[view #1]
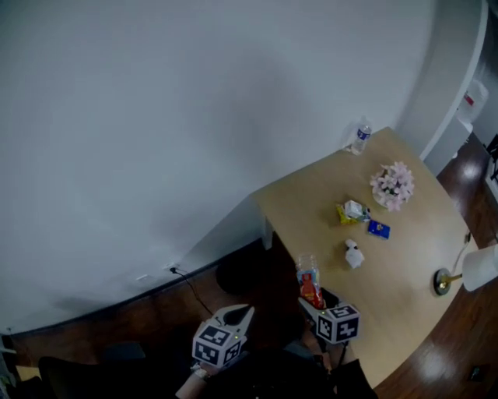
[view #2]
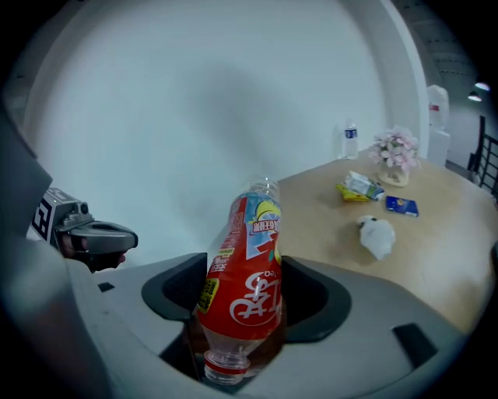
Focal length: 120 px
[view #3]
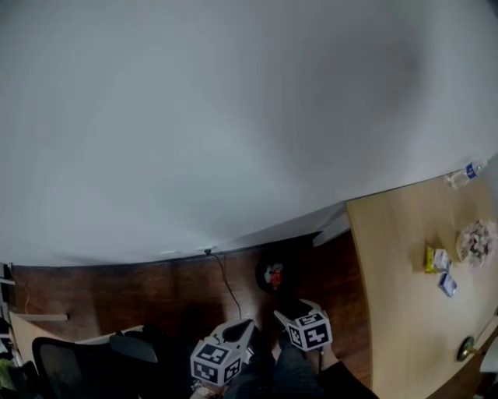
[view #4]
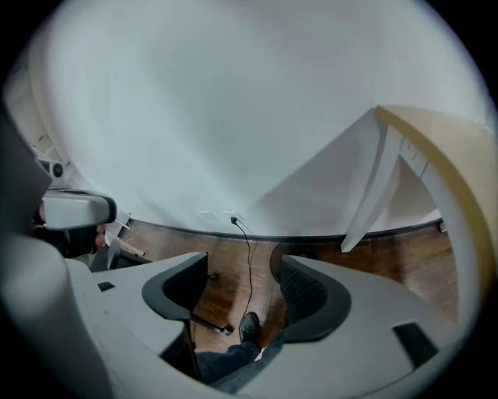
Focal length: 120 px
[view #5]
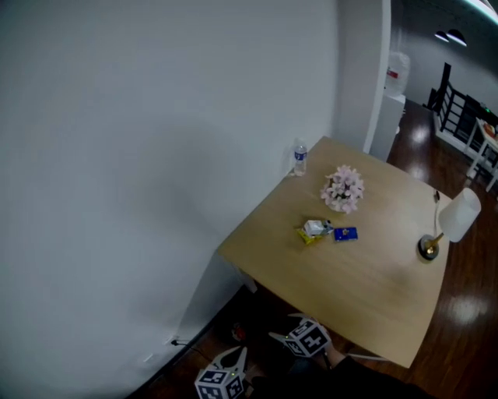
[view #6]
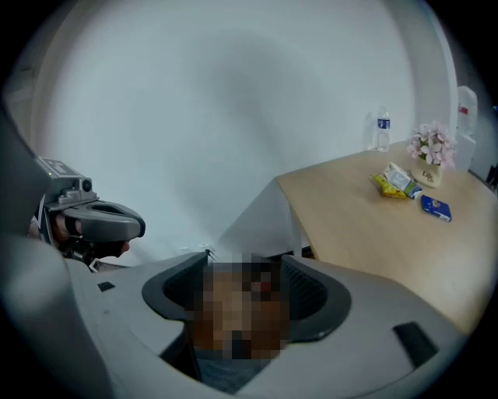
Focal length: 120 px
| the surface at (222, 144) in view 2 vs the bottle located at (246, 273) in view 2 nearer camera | the bottle located at (246, 273) in view 2 |
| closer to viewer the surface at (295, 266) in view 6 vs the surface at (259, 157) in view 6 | the surface at (295, 266) in view 6 |
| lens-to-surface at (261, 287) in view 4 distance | 646mm |
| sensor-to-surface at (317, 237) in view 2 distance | 249mm |
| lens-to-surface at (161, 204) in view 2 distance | 555mm |
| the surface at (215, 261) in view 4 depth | 884mm |
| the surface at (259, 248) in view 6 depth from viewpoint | 780mm |
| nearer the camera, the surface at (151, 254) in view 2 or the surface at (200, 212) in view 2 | the surface at (200, 212) in view 2 |
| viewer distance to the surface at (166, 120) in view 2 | 387mm |
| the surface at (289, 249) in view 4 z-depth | 726mm |
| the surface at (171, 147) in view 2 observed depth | 443mm |
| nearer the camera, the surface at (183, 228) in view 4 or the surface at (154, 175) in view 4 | the surface at (154, 175) in view 4 |
